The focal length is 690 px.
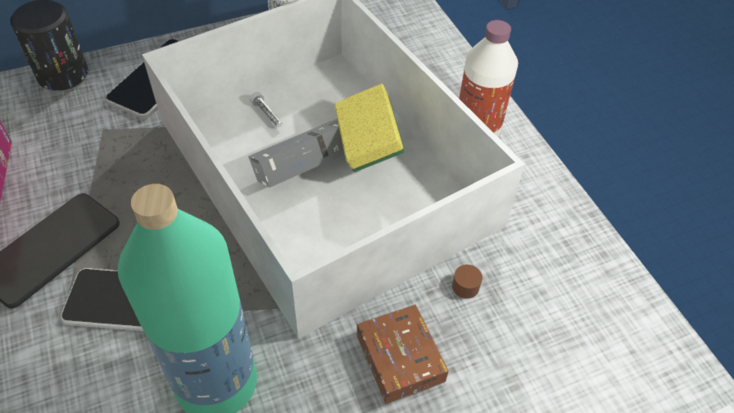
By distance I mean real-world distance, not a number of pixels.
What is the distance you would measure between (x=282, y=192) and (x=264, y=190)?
0.024m

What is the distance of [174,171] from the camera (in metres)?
0.923

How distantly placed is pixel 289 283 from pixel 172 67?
15.27 inches

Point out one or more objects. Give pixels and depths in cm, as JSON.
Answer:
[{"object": "sponge", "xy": [369, 128], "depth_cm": 87.5}, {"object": "bolt", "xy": [260, 102], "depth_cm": 98.6}, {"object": "phone", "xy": [52, 247], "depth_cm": 83.3}, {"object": "bottle", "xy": [188, 304], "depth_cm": 53.7}]

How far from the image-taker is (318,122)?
98.2 centimetres

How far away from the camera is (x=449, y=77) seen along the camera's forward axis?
1053 millimetres

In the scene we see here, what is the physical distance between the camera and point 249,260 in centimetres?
83.8

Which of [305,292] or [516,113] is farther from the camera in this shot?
[516,113]

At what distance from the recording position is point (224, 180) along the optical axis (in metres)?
0.762

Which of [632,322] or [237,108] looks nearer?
[632,322]

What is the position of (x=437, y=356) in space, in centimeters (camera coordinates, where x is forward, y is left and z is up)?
(73.6, -7.5, -15.9)

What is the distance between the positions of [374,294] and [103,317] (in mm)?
307

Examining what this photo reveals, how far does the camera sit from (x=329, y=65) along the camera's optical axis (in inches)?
41.64

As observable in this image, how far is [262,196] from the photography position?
35.34 inches

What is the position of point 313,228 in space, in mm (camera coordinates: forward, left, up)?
(868, 67, -27)

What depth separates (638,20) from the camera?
2696mm

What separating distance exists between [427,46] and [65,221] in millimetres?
593

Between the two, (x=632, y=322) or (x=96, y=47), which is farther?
(x=96, y=47)
